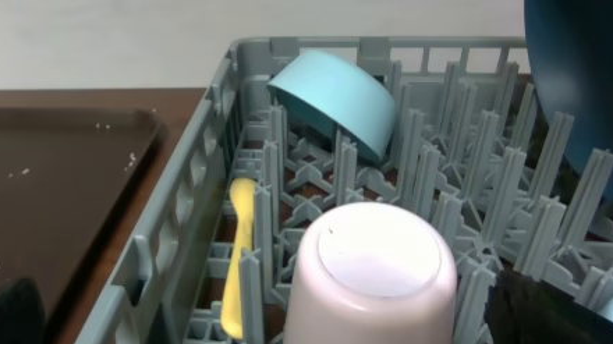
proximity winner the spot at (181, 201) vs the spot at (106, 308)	The spot at (106, 308)
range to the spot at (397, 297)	15.5 centimeters
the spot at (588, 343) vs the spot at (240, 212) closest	The spot at (588, 343)
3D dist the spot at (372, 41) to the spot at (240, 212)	23.8 centimeters
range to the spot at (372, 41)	47.6 centimeters
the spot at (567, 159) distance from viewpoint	35.7 centimeters
